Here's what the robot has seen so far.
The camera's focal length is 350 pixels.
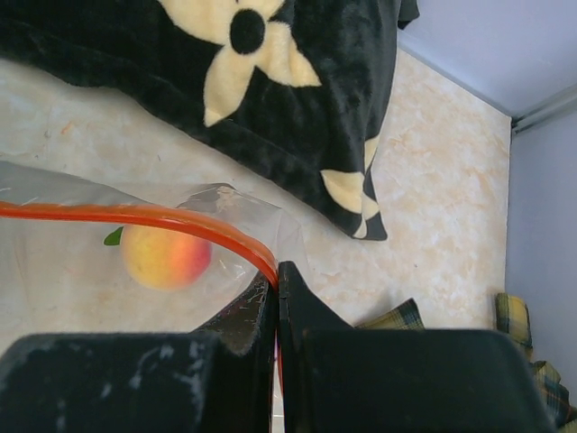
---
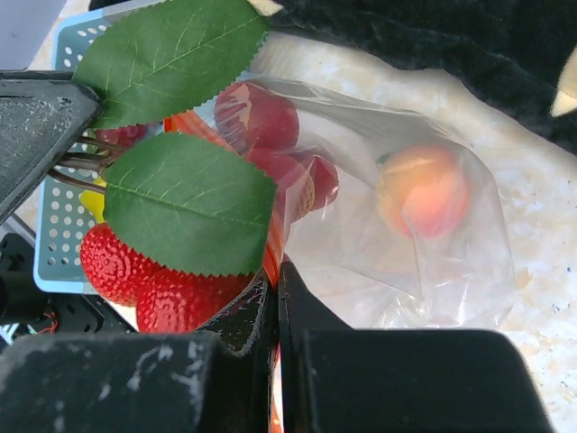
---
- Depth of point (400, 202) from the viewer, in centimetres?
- about 33.6 cm
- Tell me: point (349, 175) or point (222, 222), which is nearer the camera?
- point (222, 222)
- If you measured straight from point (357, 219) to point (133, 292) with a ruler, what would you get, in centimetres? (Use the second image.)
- about 25.6 cm
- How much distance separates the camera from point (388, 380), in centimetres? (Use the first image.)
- about 3.2 cm
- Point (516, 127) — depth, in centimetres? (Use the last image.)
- about 32.1 cm
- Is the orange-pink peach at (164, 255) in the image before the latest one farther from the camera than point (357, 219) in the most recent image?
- no
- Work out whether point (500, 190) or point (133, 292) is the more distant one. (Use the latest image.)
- point (500, 190)
